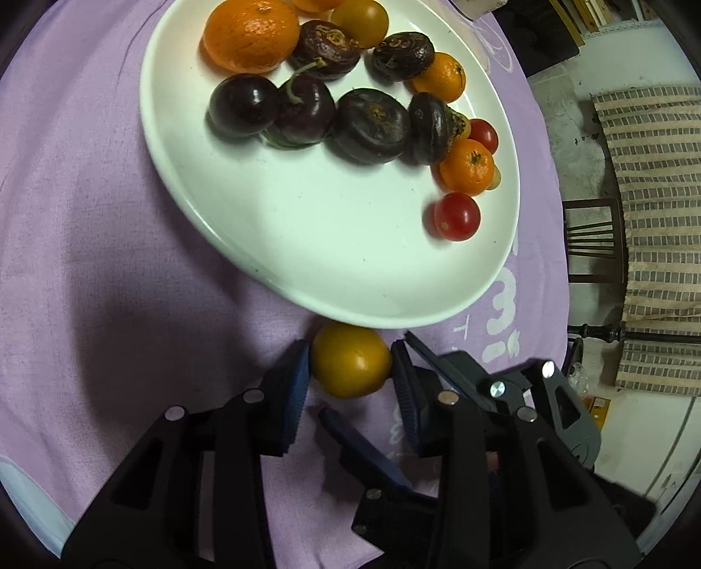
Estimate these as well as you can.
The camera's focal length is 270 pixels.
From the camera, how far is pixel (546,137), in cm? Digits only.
30.2
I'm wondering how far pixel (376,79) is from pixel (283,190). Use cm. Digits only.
10.3
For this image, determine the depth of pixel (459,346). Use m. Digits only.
0.187
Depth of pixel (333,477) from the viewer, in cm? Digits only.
13.2
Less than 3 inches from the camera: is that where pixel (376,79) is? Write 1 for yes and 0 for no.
0
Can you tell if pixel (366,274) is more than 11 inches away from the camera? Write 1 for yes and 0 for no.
0
